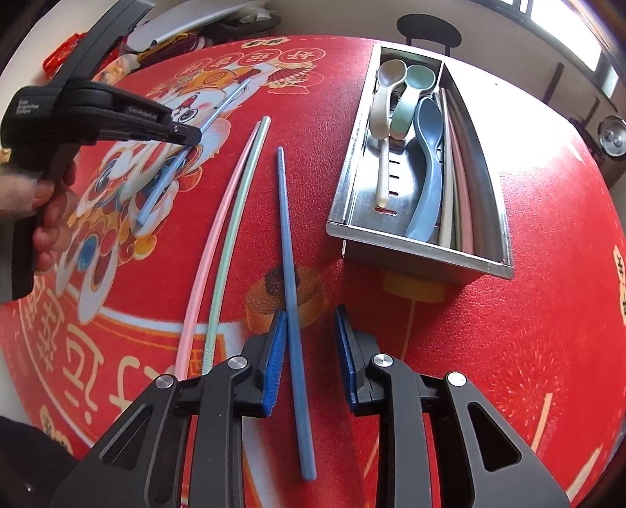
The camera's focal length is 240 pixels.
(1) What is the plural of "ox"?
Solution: The plural of "ox" is "oxen".
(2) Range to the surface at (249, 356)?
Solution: about 8.3 cm
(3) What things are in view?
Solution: In view are a red patterned tablecloth, chopsticks, spoons in a metal tray, black grippers, a person's hand and a dark chair back.
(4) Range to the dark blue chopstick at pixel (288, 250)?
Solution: about 14.5 cm
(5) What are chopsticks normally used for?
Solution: They are normally used for picking up food and eating it.
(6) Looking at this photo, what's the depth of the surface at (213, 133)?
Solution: about 20.3 cm
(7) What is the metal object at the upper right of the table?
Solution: It is a rectangular metal tray with compartments.
